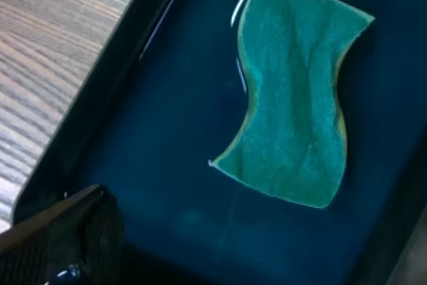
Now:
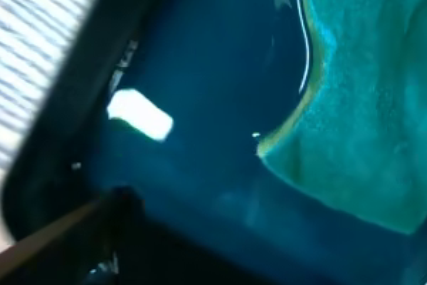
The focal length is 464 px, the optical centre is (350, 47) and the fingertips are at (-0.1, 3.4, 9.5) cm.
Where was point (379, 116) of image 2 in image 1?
[294, 122]
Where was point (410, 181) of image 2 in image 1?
[321, 169]
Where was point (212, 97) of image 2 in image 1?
[176, 133]
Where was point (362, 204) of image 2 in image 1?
[289, 190]
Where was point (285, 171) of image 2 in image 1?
[232, 171]
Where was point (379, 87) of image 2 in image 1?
[293, 101]
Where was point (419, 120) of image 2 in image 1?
[321, 123]
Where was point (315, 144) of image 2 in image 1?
[252, 149]
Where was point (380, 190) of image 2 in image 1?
[301, 177]
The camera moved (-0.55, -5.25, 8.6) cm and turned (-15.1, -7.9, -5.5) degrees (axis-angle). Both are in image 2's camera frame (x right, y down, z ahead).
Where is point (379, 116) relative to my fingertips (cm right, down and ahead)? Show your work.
In image 1: (294, 122)
Lens distortion: small
Without the rotation = (294, 122) rotated by (15.1, 7.9, 5.5) degrees = (358, -4)
Disparity in y = -4 - 116 = -120 px
Pixels from centre = -4 - 47 = -51 px
Depth = (focal length · move down - pixels from centre · move ahead) / disparity = (464 · (-5.25) - (-51) · 8.6) / (-120) = (-2436 - (-438.6)) / (-120) = -1997.4 / (-120) = 16.6 cm
Right of the camera = (x - centre x) · depth / focal length = (379 - 350) · 16.6 / 464 = 1.0 cm
Down from the camera = (y - centre y) · depth / focal length = (116 - 47) · 16.6 / 464 = 2.5 cm
From the fingertips = (right, down, depth) - fingertips = (1.0, 2.5, 16.6) - (-0.1, 3.4, 9.5) = (1.1, -0.9, 7.1) cm
Between the fingers? no
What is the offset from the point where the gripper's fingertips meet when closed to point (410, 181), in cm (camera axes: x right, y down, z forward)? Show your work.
In image 1: (321, 169)
Lens distortion: small
Without the rotation = (321, 169) rotated by (15.1, 7.9, 5.5) degrees = (380, 44)
Disparity in y = 44 - 181 = -137 px
Pixels from centre = 44 - 47 = -3 px
Depth = (focal length · move down - pixels from centre · move ahead) / disparity = (464 · (-5.25) - (-3) · 8.6) / (-137) = (-2436 - (-25.8)) / (-137) = -2410.2 / (-137) = 17.6 cm
Right of the camera = (x - centre x) · depth / focal length = (410 - 350) · 17.6 / 464 = 2.3 cm
Down from the camera = (y - centre y) · depth / focal length = (181 - 47) · 17.6 / 464 = 5.1 cm
From the fingertips = (right, down, depth) - fingertips = (2.3, 5.1, 17.6) - (-0.1, 3.4, 9.5) = (2.4, 1.7, 8.1) cm
Between the fingers? no
